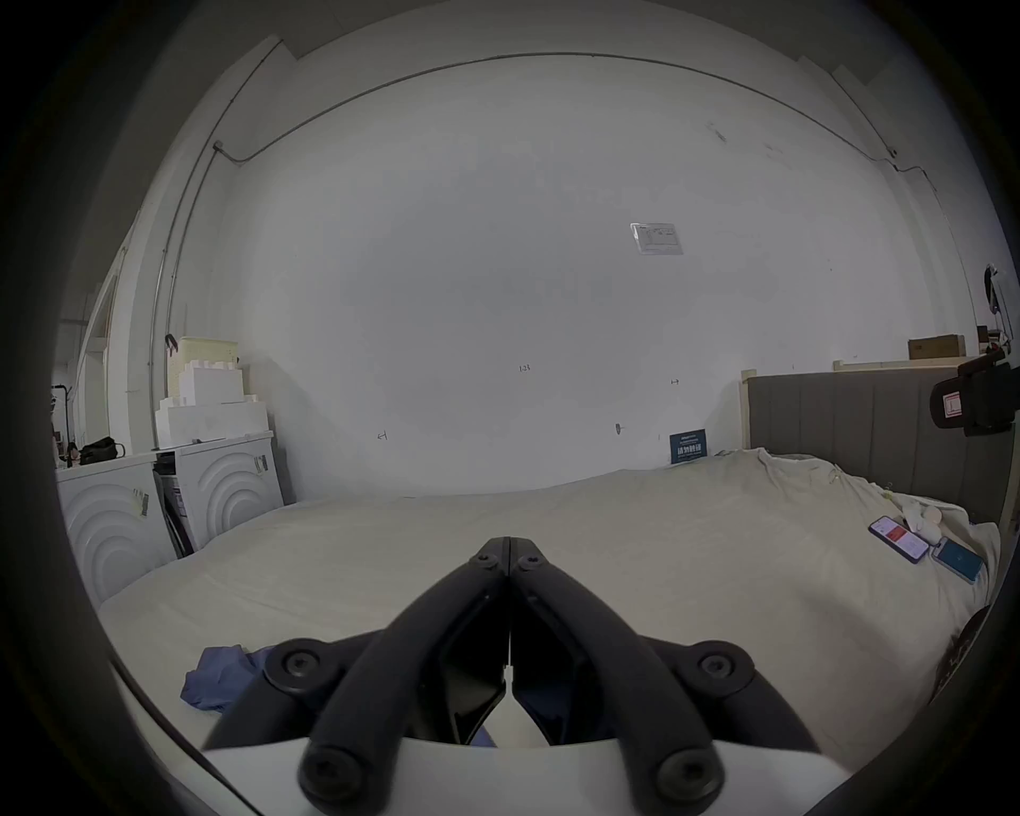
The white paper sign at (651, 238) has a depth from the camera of 109 cm.
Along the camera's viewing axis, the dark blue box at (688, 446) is 112 cm out.
